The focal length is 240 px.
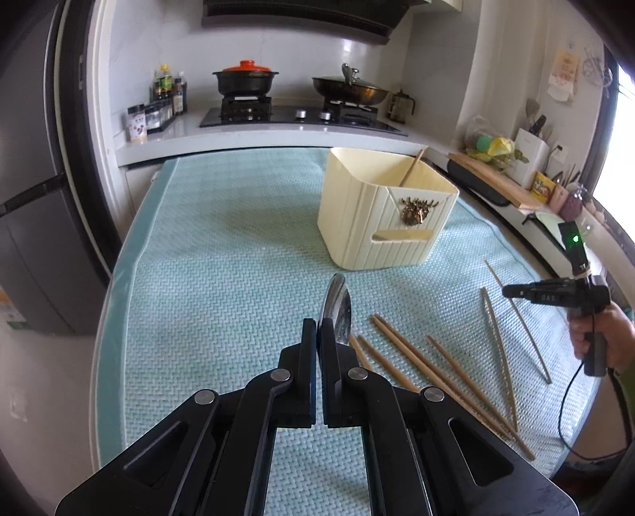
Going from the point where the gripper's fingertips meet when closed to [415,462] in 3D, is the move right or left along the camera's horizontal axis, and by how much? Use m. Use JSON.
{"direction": "right", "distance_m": 0.025}

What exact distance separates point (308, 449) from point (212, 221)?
0.337m

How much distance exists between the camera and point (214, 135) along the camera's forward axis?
0.547 metres

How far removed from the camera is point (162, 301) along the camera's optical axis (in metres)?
0.242

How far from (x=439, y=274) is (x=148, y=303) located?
0.401 meters

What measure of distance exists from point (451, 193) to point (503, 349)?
0.219m

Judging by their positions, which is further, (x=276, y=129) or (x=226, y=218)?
(x=276, y=129)

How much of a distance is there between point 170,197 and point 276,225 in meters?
0.232

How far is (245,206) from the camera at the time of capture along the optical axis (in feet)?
1.314

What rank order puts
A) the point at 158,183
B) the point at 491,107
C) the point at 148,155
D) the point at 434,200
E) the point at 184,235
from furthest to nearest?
the point at 491,107, the point at 148,155, the point at 158,183, the point at 184,235, the point at 434,200

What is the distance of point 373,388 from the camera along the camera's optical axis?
71 mm

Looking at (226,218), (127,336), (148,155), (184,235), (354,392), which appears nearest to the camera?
(354,392)

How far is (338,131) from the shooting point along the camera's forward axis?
0.667 meters

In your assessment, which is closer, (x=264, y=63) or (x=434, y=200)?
(x=434, y=200)

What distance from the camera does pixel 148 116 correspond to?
0.516m

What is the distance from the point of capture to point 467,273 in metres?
0.346

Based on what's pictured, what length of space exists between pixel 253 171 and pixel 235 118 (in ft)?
1.159

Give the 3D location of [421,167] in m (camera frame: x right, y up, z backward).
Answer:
(0.167, 0.151, -0.342)

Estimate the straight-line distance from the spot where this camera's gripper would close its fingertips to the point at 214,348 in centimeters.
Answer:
13.9

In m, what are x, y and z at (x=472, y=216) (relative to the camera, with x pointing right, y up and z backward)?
(0.397, 0.118, -0.521)

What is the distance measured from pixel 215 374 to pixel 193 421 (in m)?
0.163

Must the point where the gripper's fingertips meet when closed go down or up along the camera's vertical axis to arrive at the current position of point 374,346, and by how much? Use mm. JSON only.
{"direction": "down", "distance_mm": 53}

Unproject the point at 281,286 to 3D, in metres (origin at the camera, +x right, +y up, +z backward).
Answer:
(-0.041, -0.028, -0.288)

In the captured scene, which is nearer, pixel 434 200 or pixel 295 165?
pixel 434 200

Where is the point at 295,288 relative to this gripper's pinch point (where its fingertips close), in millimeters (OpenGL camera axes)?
(-23, 4, -158)

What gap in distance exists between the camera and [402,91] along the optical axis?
99.5 cm

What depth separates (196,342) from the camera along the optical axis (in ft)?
0.712
